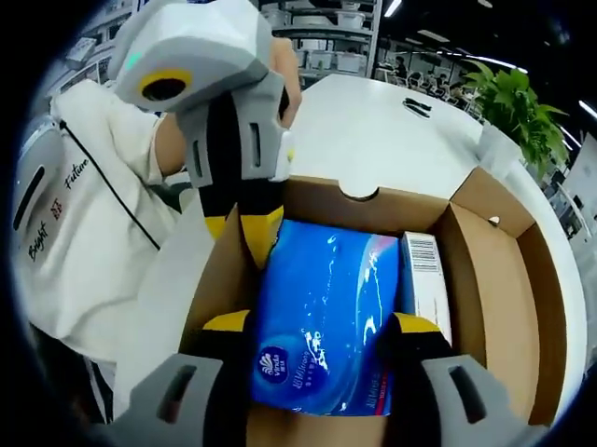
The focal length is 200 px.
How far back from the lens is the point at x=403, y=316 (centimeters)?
roughly 9.7 centimeters
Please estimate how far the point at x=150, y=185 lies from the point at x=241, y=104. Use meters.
roughly 0.301 meters
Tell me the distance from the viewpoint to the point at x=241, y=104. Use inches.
roughly 3.6 inches
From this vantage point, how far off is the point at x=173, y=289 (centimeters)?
roughly 16.5 centimeters
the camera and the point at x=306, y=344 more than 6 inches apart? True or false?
false
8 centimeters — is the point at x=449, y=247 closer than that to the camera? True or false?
false
